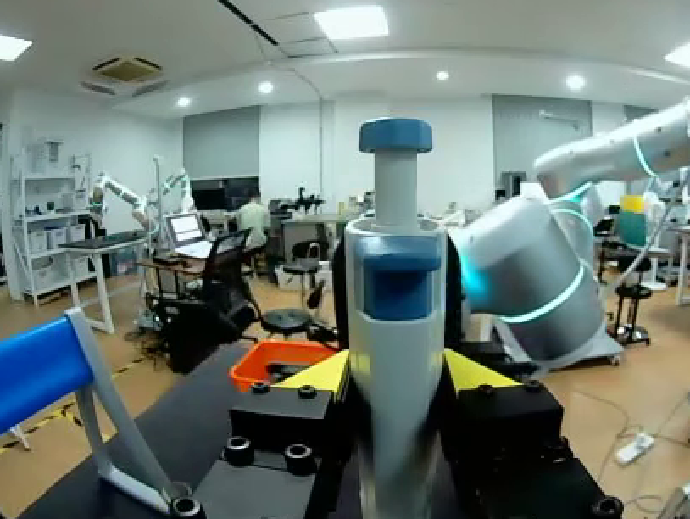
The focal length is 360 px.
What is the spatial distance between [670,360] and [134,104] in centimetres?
667.9

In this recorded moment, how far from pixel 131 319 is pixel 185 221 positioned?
143.2cm

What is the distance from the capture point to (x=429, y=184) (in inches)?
198.57

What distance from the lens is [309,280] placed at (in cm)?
395.8

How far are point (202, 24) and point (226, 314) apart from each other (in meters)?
2.514

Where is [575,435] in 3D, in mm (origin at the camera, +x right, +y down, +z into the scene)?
(1039, 876, 1299)

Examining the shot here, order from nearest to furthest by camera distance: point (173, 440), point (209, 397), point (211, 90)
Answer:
1. point (173, 440)
2. point (209, 397)
3. point (211, 90)

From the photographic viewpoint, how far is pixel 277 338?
8.991ft

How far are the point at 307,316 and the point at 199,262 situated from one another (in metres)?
0.728

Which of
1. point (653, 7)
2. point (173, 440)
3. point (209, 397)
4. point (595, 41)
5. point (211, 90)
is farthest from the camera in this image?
point (211, 90)

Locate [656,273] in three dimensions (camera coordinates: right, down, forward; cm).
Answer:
(372.1, 30.4, 314.4)

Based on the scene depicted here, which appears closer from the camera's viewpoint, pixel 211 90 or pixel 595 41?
pixel 595 41

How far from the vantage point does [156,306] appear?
169.4 centimetres

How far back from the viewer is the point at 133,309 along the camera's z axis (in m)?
3.219

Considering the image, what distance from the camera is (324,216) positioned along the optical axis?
172.22 inches

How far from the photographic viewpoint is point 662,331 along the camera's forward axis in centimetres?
202.5

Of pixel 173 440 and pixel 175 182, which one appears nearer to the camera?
pixel 173 440

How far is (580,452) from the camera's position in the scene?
118.0 cm

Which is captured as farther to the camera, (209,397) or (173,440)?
(209,397)

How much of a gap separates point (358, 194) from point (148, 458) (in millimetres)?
5036

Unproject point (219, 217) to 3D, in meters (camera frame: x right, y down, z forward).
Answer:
(-2.001, -0.613, 5.445)

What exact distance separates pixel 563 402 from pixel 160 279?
2.390 meters

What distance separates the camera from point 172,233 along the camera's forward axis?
2149 millimetres
